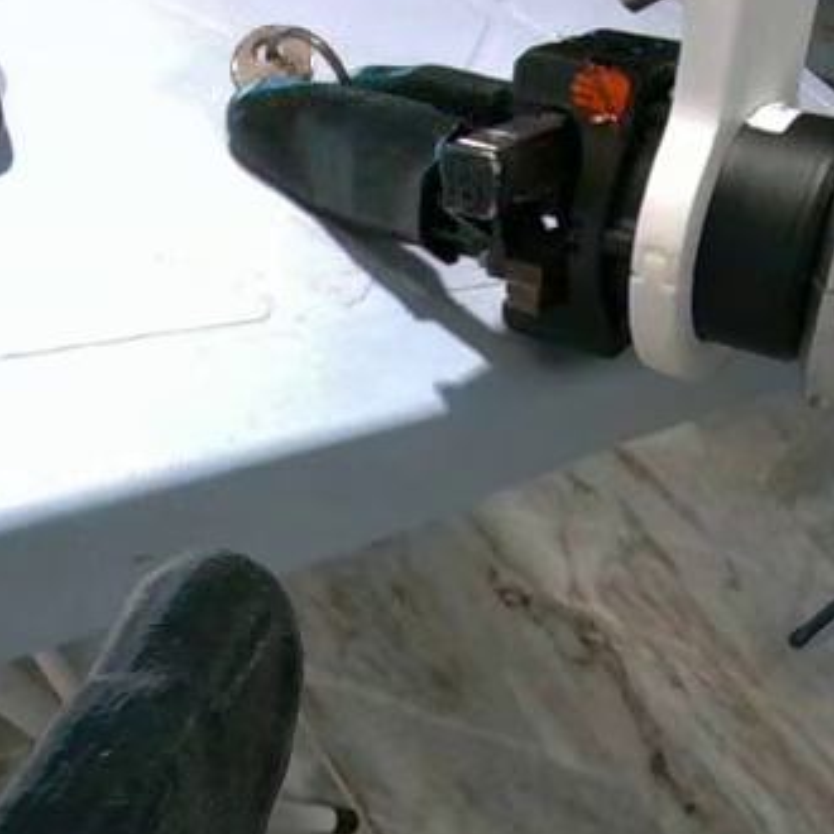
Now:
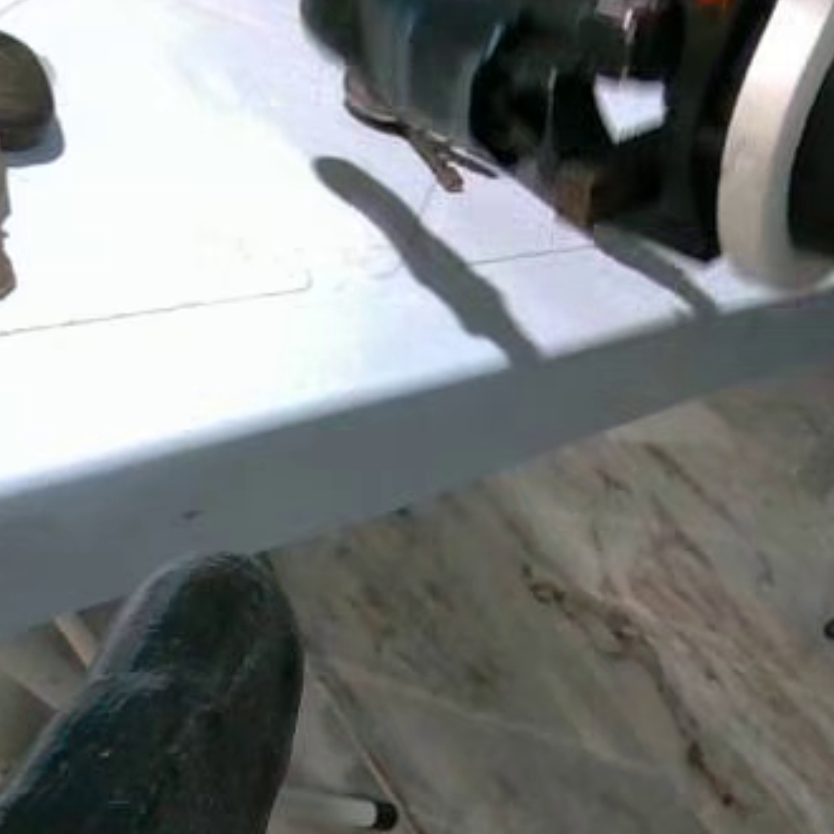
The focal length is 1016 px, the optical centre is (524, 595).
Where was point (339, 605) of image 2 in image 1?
[303, 606]
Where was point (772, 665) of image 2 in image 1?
[736, 673]
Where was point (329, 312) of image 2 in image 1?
[291, 344]
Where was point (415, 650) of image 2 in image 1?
[379, 654]
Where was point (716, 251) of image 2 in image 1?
moved
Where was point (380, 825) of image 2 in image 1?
[340, 831]
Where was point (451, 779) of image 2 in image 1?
[412, 785]
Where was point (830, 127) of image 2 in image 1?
moved
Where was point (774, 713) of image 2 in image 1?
[738, 722]
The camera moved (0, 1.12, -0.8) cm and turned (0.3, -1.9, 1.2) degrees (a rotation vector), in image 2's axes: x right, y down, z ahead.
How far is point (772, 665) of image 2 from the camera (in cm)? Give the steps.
Same point in image 1: (736, 673)
Lens distortion: small
Corrected for the turn = (736, 673) rotated by (-0.3, 1.9, -1.2) degrees = (773, 674)
Parallax in y = 674 - 665 = 9 px, too small to triangulate
Depth by eye: about 123.0 cm
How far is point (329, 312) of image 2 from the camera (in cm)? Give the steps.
Same point in image 1: (291, 344)
Lens distortion: small
Corrected for the turn = (291, 344) rotated by (-0.3, 1.9, -1.2) degrees = (321, 356)
Parallax in y = 356 - 312 = 44 px
Pixels from centre = 356 - 595 = -239 px
Depth = (focal length * move down - pixels from centre * move ahead) / parallax = (1016 * 1.12 - (-239) * (-0.8)) / 44 = (1137.92 - 191.2) / 44 = 946.72 / 44 = 21.5 cm
